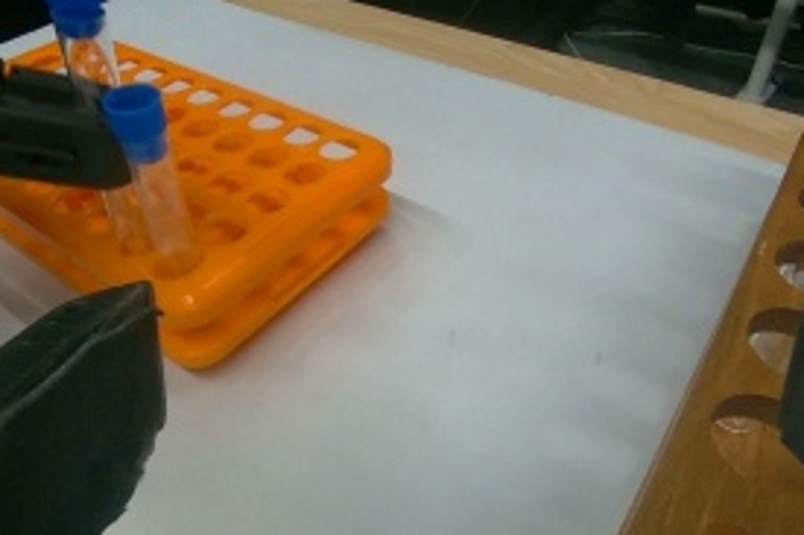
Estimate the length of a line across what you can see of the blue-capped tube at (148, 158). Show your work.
Actual span ≈ 6.6 cm
Endpoints: (127, 84), (181, 273)
Span in the image = sqrt((181 - 127)^2 + (273 - 84)^2) = 197 px
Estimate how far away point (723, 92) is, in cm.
162.0
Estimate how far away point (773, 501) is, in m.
0.12
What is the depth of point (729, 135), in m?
0.40
